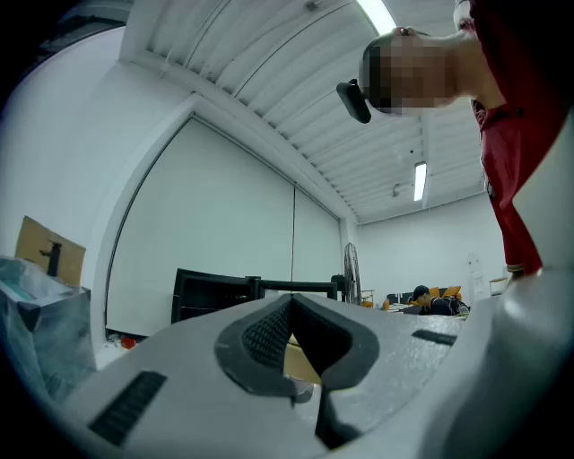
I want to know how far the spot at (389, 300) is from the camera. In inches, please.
~109.4 in.
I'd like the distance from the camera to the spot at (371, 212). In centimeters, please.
~364.0 cm.
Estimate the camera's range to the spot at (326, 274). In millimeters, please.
~2468 mm.
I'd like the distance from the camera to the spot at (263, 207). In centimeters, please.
~166.1 cm.
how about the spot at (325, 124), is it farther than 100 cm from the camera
Yes.
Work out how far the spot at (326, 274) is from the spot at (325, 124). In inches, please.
~98.6 in.
